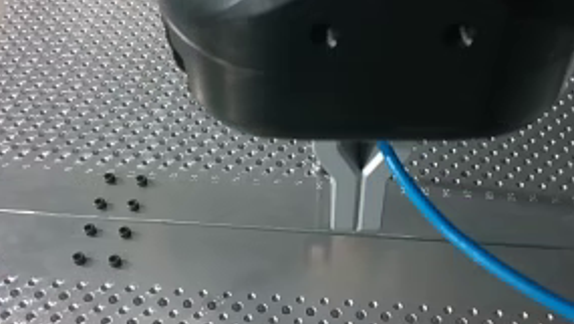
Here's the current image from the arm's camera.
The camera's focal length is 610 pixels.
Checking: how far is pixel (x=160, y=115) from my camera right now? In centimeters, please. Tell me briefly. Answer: 64.3cm from the camera.
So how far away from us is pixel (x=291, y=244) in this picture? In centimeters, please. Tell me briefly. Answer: 53.2cm, roughly.
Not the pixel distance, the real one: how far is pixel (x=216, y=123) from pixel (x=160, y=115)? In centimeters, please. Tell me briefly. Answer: Best guess: 5.9cm.
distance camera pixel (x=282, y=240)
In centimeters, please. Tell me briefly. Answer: 53.4cm or so.
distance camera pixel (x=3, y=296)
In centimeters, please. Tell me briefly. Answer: Roughly 50.0cm.
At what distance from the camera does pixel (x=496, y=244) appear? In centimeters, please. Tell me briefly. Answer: 52.9cm or so.
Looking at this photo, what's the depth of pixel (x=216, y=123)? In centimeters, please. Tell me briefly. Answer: It's roughly 63.9cm from the lens.
